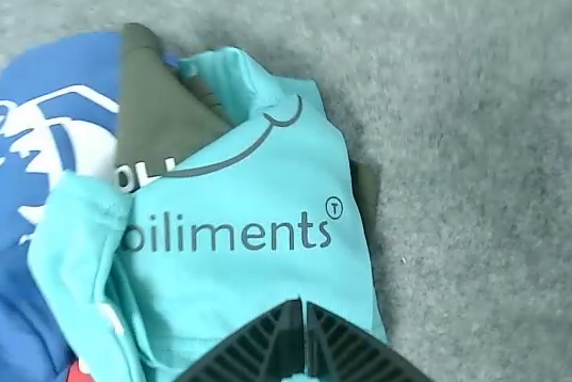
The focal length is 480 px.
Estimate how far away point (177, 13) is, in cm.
29.9
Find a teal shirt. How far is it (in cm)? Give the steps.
Pixel: (148, 274)
Edge pixels: (36, 277), (349, 180)
Size in the image = sqrt((349 - 36)^2 + (277 - 180)^2) = 328 px
Real size: about 15.8 cm
Distance = focal length * real size / size in the image = 480 * 15.8 / 328 = 23.1 cm
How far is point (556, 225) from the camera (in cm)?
27.2
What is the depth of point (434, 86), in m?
0.28
